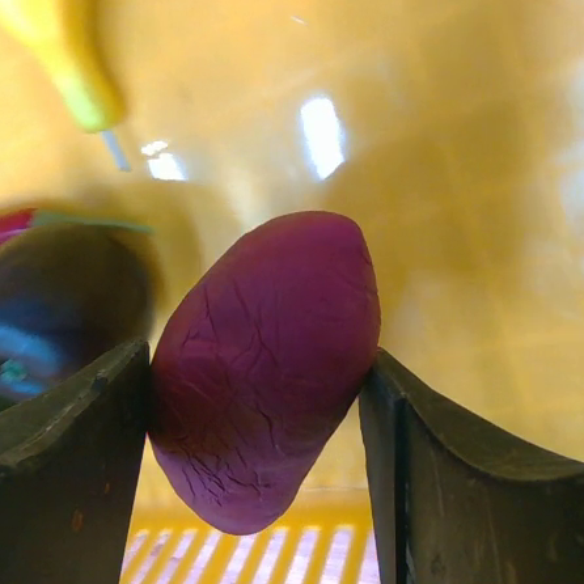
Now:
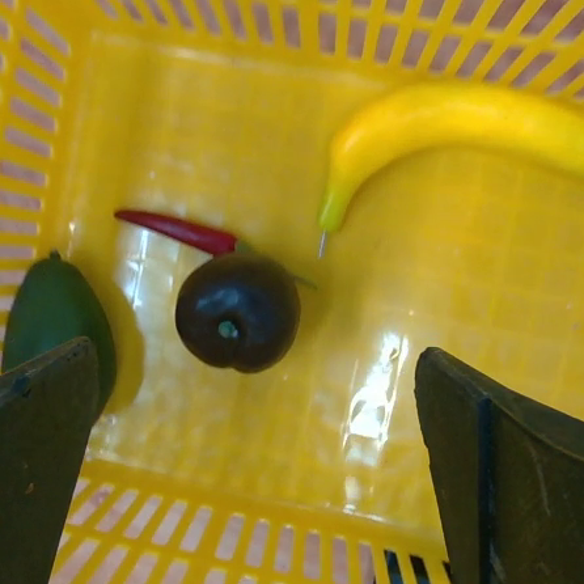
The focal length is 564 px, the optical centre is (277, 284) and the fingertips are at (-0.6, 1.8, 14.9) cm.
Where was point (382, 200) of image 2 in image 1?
[142, 21]
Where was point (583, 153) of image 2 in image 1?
out of view
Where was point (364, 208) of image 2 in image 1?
[131, 53]
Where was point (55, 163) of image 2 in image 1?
out of view
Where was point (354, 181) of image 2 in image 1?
[58, 40]
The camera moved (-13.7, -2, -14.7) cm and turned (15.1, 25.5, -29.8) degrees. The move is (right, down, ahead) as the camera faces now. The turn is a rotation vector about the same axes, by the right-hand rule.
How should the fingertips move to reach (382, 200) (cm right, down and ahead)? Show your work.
In image 1: (142, 21)
Lens distortion: small
Corrected for the turn = (142, 21) rotated by (-15.1, -25.5, 29.8) degrees = (4, 55)
Parallax in x = 4 - 382 = -378 px
Pixels from centre = 4 - 277 = -273 px
Depth = (focal length * move right - pixels from centre * move ahead) / parallax = (564 * (-13.7) - (-273) * (-14.7)) / (-378) = (-7726.8 - 4013.1) / (-378) = -11739.9 / (-378) = 31.1 cm
Right of the camera = (x - centre x) * depth / focal length = (382 - 277) * 31.1 / 564 = 5.8 cm
Down from the camera = (y - centre y) * depth / focal length = (200 - 284) * 31.1 / 564 = -4.6 cm
From the fingertips = (right, down, depth) - fingertips = (5.8, -4.6, 31.1) - (-0.6, 1.8, 14.9) = (6.4, -6.4, 16.2) cm
Is that point where the fingertips would close? no
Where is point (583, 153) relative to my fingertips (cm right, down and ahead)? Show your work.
In image 1: out of view, so can't triangulate
Depth ~ 28.3 cm
Right of the camera = (x - centre x) * depth / focal length = (583 - 277) * 28.3 / 564 = 15.4 cm
Down from the camera = (y - centre y) * depth / focal length = (153 - 284) * 28.3 / 564 = -6.6 cm
From the fingertips = (right, down, depth) - fingertips = (15.4, -6.6, 28.3) - (-0.6, 1.8, 14.9) = (16.0, -8.4, 13.4) cm
Is that point where the fingertips would close? no
